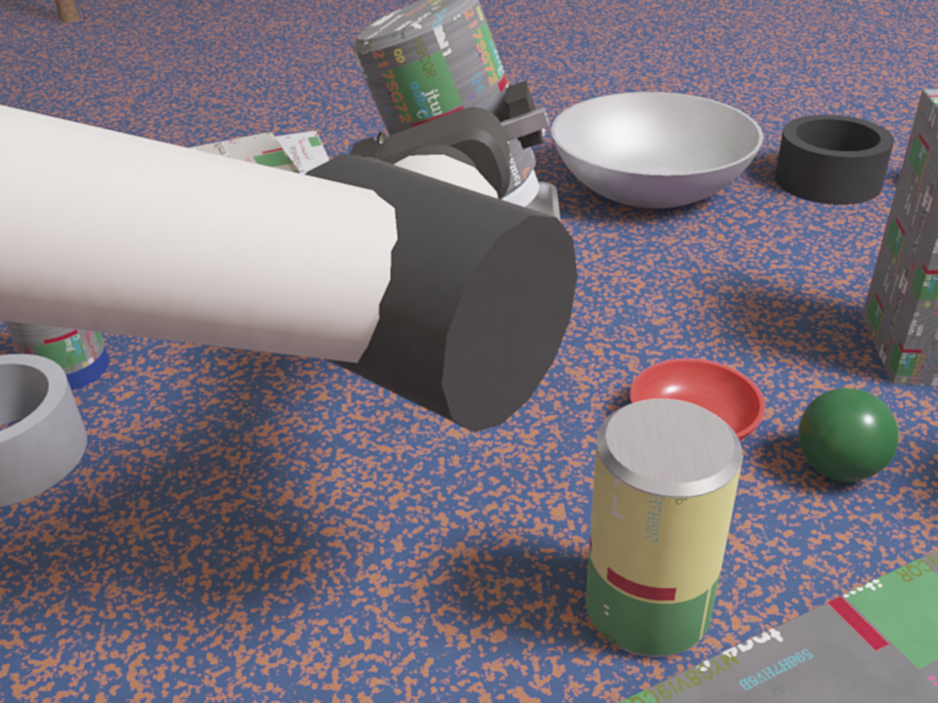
Input: For this image, determine the depth of the bowl at (656,146). Give it in centimetres. Digits only.
Output: 94.0
Input: Is the can at (660,523) nearer than 20cm to the camera or not? Reply YES or NO.
Output: NO.
Input: Find the depth of the ball at (848,434). Give it in centimetres. Digits only.
Output: 53.4
Input: At what distance from the camera does the surface at (808,424) appear, in centimetres? Digits only.
Output: 55.2
